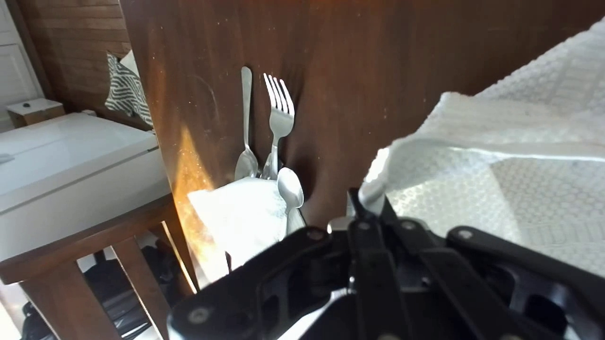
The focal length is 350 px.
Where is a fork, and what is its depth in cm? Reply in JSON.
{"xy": [282, 105], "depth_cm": 31.5}
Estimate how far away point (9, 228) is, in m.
1.489
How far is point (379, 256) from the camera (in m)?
0.101
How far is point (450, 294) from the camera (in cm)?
8.6
